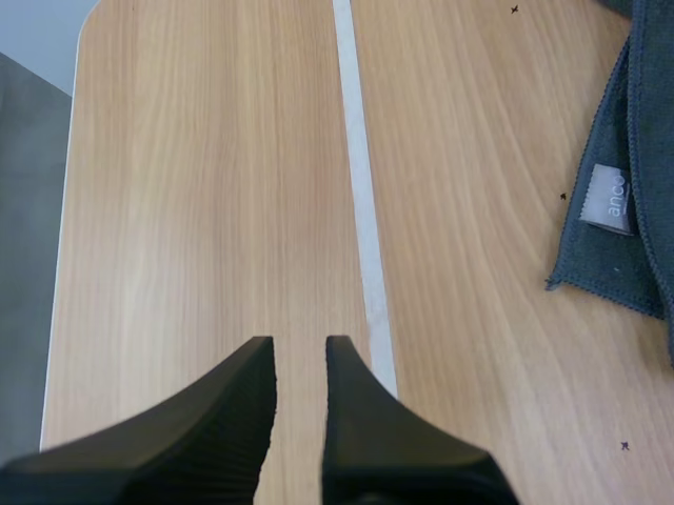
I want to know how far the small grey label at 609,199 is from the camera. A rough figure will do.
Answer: 0.20 metres
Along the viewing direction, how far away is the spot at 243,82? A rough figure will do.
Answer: 0.28 metres
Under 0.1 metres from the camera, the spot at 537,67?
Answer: no
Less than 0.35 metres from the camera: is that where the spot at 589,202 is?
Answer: yes
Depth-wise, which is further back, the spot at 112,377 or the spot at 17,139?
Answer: the spot at 17,139
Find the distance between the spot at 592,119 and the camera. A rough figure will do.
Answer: 0.22 metres
